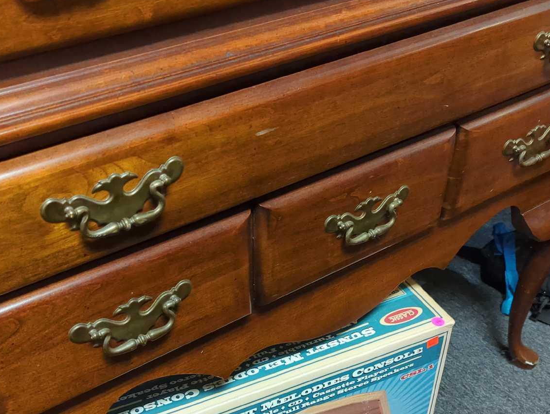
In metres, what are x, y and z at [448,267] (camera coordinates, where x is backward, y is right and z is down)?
(-1.58, 0.38, 0.13)

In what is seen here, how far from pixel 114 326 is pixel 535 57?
0.56 m

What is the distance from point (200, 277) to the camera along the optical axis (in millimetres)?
678

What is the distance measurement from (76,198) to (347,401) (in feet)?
1.89

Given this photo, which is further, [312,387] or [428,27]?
[312,387]

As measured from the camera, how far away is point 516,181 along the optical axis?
0.95 meters

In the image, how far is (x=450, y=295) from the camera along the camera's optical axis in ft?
4.88

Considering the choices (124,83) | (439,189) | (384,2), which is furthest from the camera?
(439,189)

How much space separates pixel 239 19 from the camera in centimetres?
62

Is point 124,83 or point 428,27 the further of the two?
point 428,27

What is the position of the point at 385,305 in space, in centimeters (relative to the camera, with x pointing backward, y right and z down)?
(-103, 16, 14)

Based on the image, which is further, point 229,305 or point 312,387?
point 312,387

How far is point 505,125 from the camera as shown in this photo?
86cm

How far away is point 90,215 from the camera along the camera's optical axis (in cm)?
57

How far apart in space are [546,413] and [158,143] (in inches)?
37.9

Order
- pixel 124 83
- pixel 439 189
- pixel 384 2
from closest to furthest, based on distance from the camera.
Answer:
pixel 124 83, pixel 384 2, pixel 439 189

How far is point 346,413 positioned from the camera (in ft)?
3.28

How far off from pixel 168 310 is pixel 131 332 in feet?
0.13

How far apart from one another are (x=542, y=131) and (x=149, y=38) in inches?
22.0

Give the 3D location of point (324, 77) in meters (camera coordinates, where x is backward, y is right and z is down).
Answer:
(-0.66, 0.04, -0.12)

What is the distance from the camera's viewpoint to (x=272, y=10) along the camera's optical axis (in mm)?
637

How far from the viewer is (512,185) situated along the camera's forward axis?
0.95 metres

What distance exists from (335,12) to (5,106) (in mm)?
301
